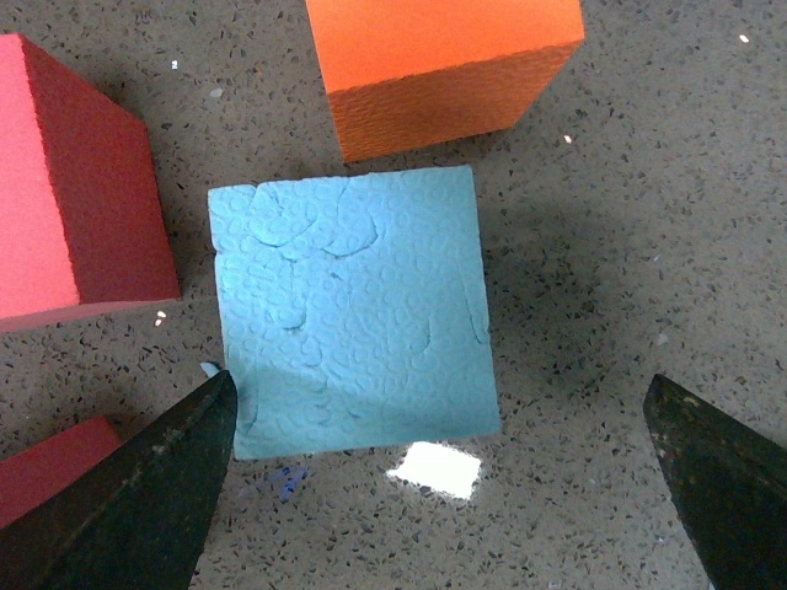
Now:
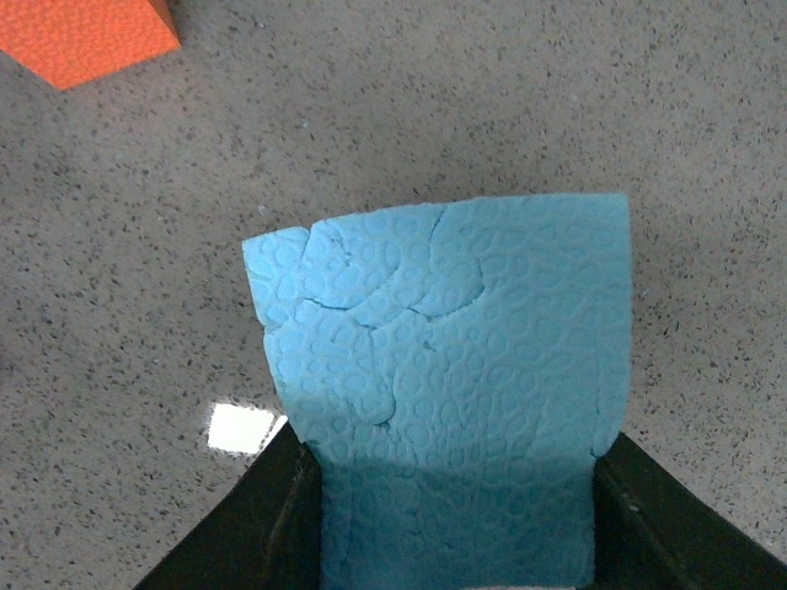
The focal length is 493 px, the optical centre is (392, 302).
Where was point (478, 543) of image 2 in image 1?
moved
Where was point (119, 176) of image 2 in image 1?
hidden
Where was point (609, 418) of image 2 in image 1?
moved
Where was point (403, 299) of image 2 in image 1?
moved
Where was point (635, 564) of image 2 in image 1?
on the gripper
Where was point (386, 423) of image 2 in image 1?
moved
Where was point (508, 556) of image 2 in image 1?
moved
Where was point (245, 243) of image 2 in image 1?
moved
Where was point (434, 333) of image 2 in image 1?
moved
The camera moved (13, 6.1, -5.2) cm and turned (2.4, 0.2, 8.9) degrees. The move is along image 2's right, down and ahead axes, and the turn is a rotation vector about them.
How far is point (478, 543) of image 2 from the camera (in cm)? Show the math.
Same point in image 1: it moved, so can't triangulate
Depth by eye ≈ 7.5 cm
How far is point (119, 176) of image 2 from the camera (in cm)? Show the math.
Same point in image 1: hidden, so can't triangulate
Depth by eye ≈ 21.8 cm
